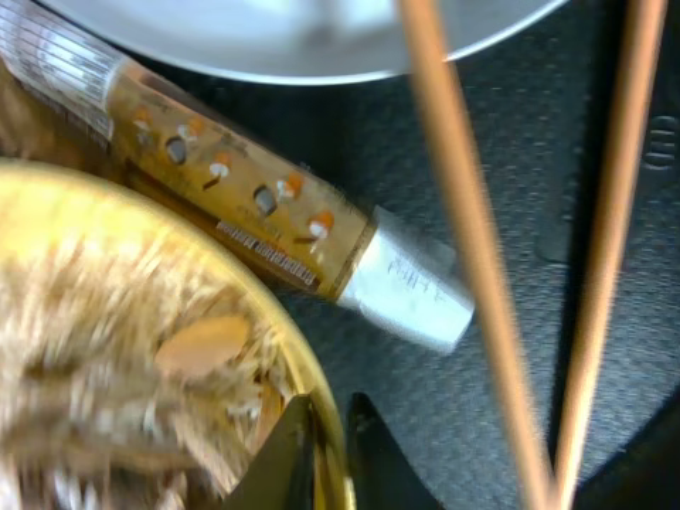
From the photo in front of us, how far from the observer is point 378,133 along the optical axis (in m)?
0.122

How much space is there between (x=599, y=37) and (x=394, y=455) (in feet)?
0.395

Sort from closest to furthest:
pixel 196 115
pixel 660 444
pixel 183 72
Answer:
1. pixel 196 115
2. pixel 183 72
3. pixel 660 444

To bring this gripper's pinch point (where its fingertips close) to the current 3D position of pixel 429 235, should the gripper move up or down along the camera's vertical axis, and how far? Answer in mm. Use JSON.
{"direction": "up", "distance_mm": 39}

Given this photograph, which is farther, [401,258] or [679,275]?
[679,275]

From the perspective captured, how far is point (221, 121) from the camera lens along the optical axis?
9.1 cm

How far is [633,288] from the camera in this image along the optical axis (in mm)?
131

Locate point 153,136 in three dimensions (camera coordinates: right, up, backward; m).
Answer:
(-0.037, 0.023, -0.090)

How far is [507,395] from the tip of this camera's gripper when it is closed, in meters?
0.063

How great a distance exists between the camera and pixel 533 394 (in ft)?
0.436

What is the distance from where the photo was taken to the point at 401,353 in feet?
0.425

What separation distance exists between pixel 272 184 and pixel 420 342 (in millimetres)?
66

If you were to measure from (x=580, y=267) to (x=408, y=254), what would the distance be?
0.218 ft

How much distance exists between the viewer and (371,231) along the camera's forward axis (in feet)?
0.294

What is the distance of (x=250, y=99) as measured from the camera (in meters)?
0.119

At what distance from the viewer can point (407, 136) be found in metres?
0.123

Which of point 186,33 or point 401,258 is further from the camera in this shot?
point 186,33

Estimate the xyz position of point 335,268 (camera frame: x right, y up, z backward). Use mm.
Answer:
(-1, -3, -90)

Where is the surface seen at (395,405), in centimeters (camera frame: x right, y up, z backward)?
(1.6, -4.3, -13.1)

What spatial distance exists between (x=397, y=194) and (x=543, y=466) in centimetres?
9.1

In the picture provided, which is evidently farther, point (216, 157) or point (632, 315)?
point (632, 315)

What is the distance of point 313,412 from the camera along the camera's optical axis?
94mm

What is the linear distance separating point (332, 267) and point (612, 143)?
8.9 centimetres

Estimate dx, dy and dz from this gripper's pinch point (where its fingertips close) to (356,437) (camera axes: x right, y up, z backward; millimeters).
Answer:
(5, 5, 21)

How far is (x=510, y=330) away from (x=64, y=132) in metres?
0.124

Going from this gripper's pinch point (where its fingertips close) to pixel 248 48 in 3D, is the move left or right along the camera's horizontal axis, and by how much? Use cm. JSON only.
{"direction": "left", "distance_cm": 2.1}

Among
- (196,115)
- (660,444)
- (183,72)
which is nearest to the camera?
(196,115)
